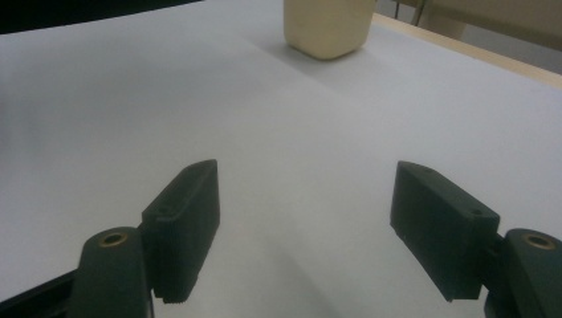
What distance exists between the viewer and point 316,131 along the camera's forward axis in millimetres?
244

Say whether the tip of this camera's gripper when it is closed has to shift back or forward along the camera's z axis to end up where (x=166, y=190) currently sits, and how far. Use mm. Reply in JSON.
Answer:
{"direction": "back", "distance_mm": 32}

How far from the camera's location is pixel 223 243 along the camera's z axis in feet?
0.559

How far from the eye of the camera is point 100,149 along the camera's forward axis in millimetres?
226

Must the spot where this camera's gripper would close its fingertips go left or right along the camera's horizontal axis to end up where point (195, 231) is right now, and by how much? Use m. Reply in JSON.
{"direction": "left", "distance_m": 0.032}

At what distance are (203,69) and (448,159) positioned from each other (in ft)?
0.840

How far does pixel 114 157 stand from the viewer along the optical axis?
0.721 feet

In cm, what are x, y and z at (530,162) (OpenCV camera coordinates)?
(19.3, 0.3, 22.0)

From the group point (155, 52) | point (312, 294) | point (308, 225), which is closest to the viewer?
point (312, 294)

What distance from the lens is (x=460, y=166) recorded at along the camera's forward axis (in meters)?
0.217

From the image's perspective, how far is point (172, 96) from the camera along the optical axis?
0.922 ft

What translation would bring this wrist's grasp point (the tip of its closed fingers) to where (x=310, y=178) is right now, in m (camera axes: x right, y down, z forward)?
(0.013, 0.007, 0.095)

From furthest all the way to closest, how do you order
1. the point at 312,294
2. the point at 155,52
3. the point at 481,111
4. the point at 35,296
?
the point at 155,52, the point at 481,111, the point at 312,294, the point at 35,296

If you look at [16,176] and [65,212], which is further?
[16,176]

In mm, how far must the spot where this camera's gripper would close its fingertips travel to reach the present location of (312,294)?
75

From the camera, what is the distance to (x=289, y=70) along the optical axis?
319mm

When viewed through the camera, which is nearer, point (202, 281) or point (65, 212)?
point (202, 281)

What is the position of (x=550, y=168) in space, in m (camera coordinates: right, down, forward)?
(0.204, 0.007, 0.216)

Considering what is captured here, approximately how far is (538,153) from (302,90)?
0.204m

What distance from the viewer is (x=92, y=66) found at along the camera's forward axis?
12.61 inches

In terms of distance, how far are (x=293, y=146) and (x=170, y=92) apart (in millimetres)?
144

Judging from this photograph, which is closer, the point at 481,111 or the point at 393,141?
the point at 393,141

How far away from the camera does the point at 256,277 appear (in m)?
0.156

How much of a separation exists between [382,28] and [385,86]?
0.163 m

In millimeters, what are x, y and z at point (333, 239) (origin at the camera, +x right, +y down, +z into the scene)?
(32, 48, 173)

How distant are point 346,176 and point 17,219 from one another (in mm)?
216

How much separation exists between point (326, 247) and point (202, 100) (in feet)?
0.603
